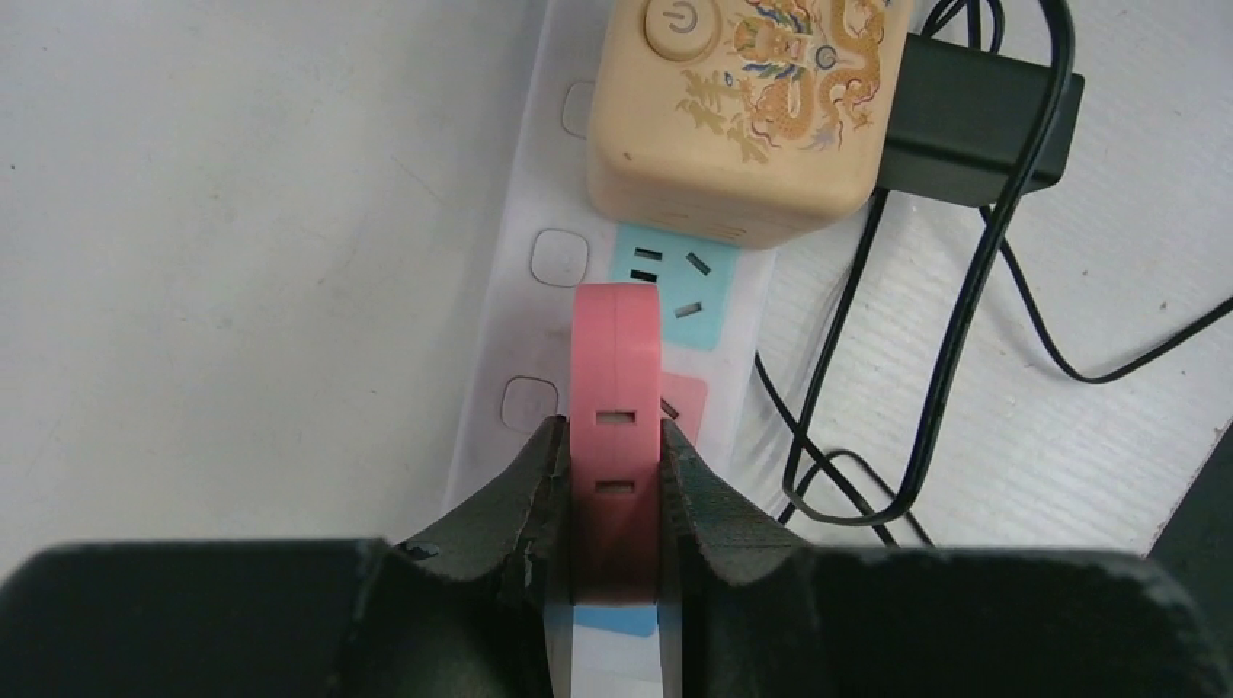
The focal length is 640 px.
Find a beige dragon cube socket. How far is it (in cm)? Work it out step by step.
Position in the image: (746, 83)
Endpoints: (591, 124), (886, 124)
Size in pixels = 886 - 591 = 295 px
Real size: about 6.5 cm
Depth = focal length * real size / size in pixels = 640 * 6.5 / 295 = 14.1 cm
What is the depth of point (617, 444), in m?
0.123
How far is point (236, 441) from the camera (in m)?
0.248
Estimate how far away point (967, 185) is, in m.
0.160
